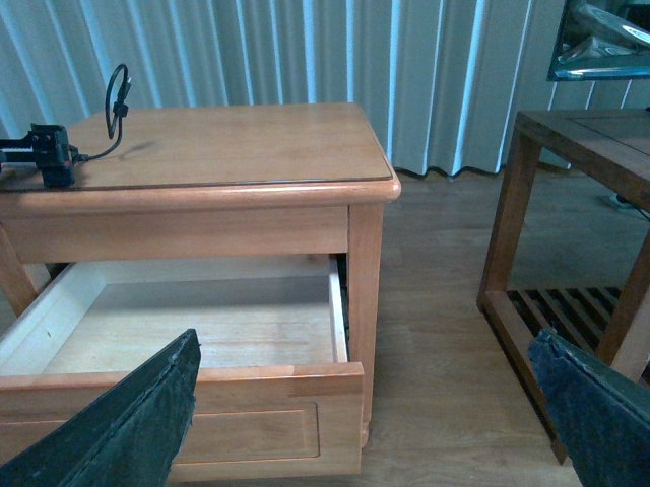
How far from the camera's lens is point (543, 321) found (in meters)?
0.849

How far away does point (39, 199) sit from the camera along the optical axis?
40.5 cm

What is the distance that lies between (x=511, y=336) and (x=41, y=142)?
2.716ft

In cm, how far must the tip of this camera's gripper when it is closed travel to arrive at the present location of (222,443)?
31.0

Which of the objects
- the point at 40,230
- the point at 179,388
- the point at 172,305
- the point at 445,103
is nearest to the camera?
the point at 179,388

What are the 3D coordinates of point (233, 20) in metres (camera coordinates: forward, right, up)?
(1.359, -0.315, 0.773)

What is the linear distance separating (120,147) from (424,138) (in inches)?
49.80

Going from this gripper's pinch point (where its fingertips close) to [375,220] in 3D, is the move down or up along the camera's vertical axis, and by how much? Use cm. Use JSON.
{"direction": "up", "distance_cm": 5.3}

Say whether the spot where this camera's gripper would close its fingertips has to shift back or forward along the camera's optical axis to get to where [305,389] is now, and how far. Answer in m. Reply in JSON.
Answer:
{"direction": "forward", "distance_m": 0.219}

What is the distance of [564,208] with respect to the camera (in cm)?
139.7

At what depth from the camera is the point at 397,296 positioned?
1.012 meters

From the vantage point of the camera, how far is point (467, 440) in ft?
2.255

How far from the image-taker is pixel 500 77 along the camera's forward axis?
1.432 meters

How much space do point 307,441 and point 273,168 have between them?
275 mm

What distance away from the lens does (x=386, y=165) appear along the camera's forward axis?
0.446 meters

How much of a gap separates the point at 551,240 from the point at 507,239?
1.523ft

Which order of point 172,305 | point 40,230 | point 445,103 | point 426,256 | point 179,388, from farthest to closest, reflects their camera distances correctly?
point 445,103 > point 426,256 > point 172,305 > point 40,230 > point 179,388

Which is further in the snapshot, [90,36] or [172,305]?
[90,36]

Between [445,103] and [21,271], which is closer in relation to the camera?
[21,271]

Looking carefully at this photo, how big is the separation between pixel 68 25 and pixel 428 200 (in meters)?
1.359

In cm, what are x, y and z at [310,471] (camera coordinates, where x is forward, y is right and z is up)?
(37.9, -1.5, -21.1)

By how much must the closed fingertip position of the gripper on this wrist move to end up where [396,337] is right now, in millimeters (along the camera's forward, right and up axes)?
(793, 148, -174)

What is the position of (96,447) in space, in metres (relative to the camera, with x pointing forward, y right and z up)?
(0.062, -0.036, -0.031)

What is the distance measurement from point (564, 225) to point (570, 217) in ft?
0.232

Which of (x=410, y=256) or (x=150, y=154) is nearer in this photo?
(x=150, y=154)

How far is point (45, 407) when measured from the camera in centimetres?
32.0

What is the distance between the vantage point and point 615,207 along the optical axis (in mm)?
1398
